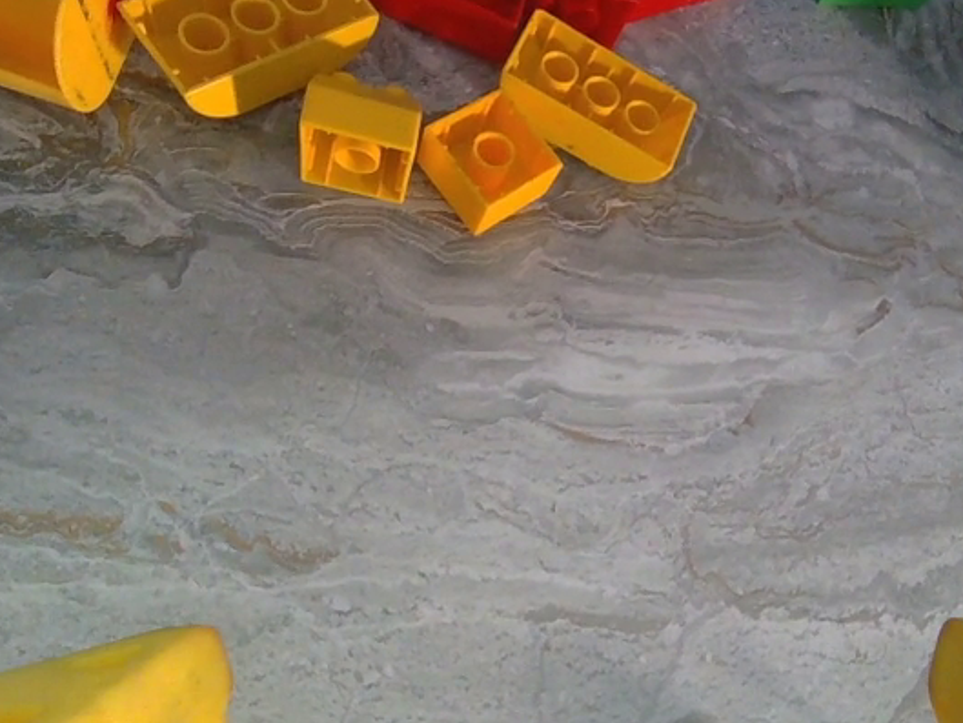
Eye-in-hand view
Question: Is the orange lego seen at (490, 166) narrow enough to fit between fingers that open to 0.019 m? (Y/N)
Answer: N

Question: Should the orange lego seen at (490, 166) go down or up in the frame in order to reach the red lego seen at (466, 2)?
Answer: up

